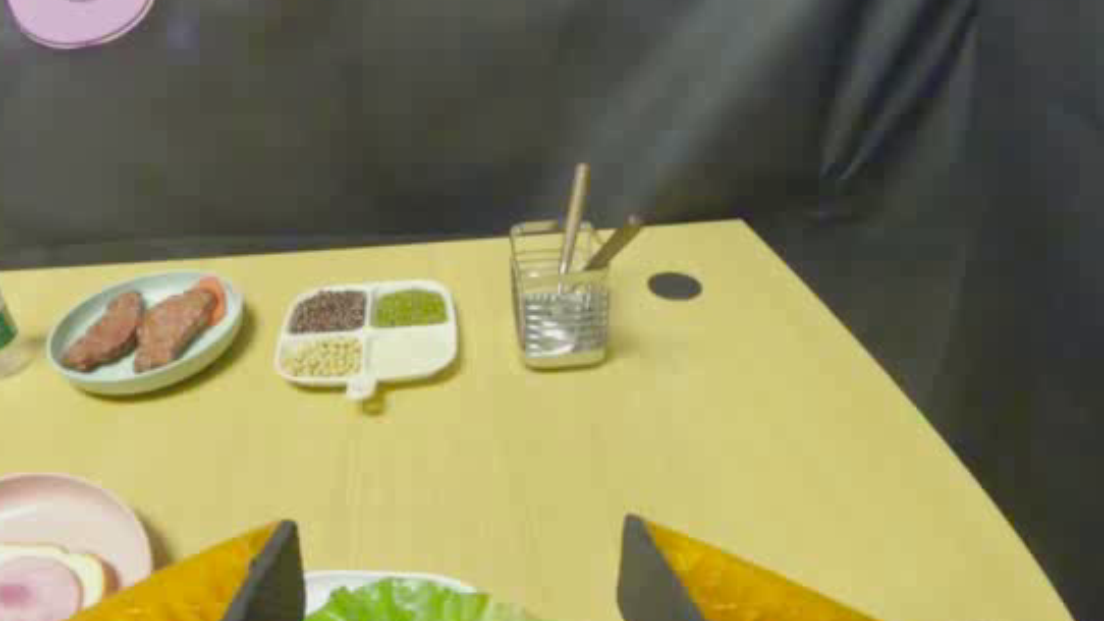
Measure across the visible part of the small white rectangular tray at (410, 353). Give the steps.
Real size ≈ 16.6 cm
Opposite edges: (276, 346), (457, 335)
Apparent size = √((457 - 276)² + (346 - 335)²) = 181 px
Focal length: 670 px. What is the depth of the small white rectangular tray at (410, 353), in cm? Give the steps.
Depth = focal length × real size / apparent size = 670 × 16.6 / 181 = 61.4 cm
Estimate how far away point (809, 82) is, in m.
0.727
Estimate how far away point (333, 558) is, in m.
0.382
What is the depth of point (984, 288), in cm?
70.7
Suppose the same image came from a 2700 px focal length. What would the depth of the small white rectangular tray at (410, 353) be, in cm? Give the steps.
Depth = focal length × real size / apparent size = 2700 × 16.6 / 181 = 247.6 cm
